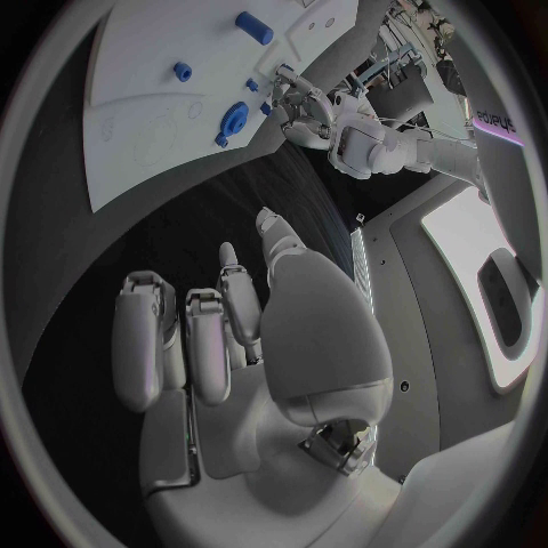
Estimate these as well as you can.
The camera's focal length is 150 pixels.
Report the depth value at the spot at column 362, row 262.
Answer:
It's about 2.18 metres away.
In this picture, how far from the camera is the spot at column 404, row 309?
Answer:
I'd say 1.29 metres.
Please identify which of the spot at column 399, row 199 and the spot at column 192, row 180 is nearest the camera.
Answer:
I'd say the spot at column 192, row 180.
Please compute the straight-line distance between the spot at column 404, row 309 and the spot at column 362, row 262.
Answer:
roughly 1.01 metres
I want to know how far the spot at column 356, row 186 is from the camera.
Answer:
I'd estimate 2.30 metres.
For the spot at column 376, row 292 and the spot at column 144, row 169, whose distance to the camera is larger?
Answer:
The spot at column 376, row 292.
